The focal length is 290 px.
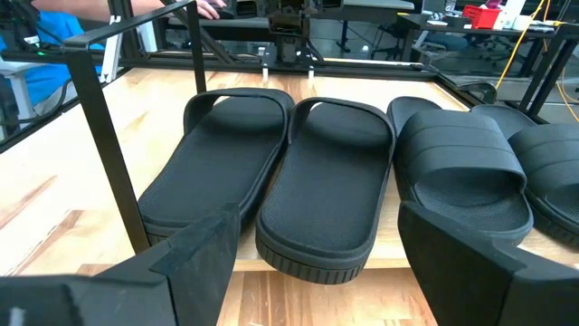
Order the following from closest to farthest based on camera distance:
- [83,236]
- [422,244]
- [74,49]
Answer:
[422,244] < [74,49] < [83,236]

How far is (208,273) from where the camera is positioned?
0.247 feet

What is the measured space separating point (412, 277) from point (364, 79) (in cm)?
54.9

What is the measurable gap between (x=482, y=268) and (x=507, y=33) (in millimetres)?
2824

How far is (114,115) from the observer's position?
467 millimetres

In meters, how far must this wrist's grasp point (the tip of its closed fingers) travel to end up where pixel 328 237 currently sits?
0.092

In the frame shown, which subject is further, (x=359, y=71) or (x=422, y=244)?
(x=359, y=71)

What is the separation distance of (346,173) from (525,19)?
2831 mm

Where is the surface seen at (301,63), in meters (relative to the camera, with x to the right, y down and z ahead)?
(0.017, -0.237, 0.702)

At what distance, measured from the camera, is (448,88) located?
0.678 m

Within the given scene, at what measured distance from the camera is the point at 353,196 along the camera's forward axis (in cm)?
22.7

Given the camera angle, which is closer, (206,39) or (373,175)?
(373,175)

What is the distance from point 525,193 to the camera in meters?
0.251

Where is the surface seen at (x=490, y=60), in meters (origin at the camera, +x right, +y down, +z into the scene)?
(2.217, -1.159, 3.286)

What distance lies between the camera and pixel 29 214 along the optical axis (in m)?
0.281

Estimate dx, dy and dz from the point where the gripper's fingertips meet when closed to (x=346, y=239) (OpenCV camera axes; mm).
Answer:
(24, 33, 86)

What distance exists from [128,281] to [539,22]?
10.941ft

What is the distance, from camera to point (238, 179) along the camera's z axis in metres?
0.253

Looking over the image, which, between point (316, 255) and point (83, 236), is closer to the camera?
point (316, 255)

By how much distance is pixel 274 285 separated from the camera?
0.792 ft

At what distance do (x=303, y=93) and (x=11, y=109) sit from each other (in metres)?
0.498

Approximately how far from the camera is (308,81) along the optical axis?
0.669 m

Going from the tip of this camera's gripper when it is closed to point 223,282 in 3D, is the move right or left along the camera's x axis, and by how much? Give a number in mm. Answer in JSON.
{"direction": "left", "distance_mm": 32}

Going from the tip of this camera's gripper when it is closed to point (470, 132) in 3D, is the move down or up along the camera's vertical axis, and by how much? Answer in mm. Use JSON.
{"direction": "up", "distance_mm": 44}

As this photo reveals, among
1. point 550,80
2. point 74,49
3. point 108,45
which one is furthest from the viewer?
point 550,80

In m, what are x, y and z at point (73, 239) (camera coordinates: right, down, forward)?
(-0.198, 0.069, 0.259)

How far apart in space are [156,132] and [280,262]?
32.3 cm
